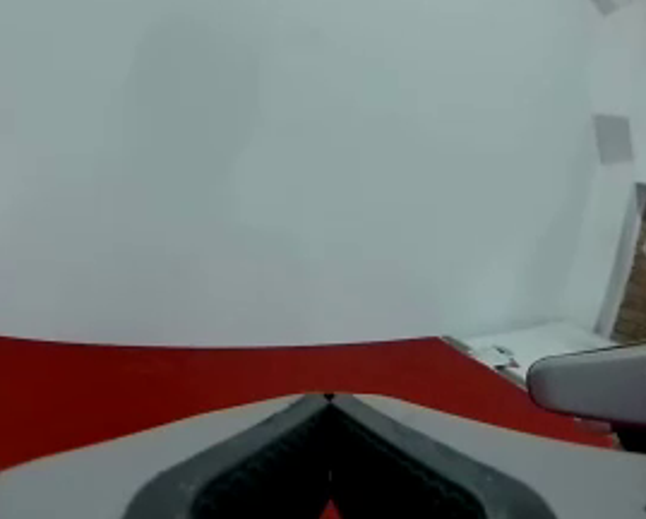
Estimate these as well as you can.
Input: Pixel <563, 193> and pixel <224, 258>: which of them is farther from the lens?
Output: Pixel <563, 193> is deeper.
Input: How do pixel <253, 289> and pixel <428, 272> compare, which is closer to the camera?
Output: Pixel <253, 289> is closer.
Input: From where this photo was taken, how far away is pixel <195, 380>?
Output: I'd estimate 0.599 meters.
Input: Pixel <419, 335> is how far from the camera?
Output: Looks like 1.016 meters.
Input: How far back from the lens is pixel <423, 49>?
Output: Depth: 0.769 meters.
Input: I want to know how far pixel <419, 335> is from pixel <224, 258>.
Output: About 0.610 meters.
